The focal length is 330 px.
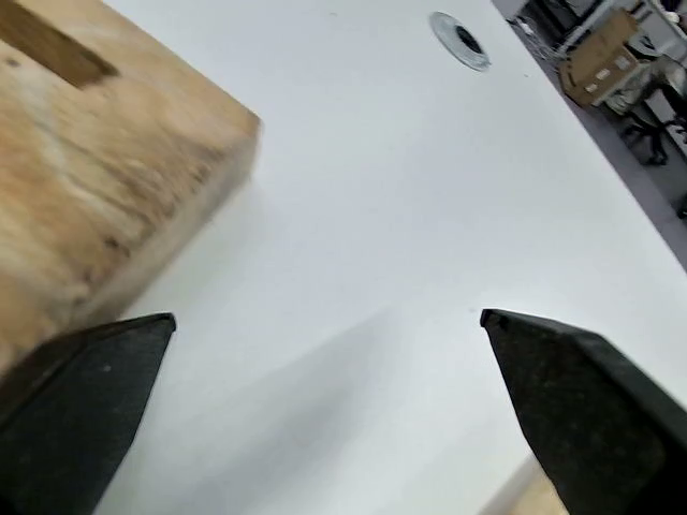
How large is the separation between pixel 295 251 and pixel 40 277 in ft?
0.246

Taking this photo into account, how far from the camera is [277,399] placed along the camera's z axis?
0.340ft

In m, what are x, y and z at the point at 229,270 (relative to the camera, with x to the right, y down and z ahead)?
(-0.038, -0.004, 0.112)

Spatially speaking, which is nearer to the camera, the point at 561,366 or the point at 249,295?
the point at 561,366

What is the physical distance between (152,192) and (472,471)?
0.452 ft

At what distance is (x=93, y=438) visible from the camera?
0.064 metres

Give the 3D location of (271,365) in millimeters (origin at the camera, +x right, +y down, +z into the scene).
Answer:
(-23, 27, 107)

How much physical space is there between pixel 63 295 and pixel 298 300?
6.7 cm

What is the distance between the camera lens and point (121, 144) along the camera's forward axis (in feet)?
0.270

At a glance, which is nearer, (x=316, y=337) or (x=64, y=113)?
(x=64, y=113)

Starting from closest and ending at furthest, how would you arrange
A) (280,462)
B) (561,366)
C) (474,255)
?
(561,366) < (280,462) < (474,255)

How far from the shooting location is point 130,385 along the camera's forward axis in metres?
0.073

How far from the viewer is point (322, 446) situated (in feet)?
0.339

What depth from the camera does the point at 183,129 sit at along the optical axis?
0.092m

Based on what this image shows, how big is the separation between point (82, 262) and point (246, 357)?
2.02 inches

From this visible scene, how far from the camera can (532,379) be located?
7.4cm

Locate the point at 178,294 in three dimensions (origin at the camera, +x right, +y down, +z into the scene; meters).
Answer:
(-0.050, 0.004, 0.102)

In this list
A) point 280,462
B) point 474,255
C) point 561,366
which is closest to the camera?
point 561,366

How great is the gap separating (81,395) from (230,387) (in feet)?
0.142

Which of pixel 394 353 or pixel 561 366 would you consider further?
pixel 394 353

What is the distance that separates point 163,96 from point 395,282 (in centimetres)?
10.4

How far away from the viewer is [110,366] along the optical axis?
6.7cm

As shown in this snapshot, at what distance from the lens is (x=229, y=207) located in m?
0.120
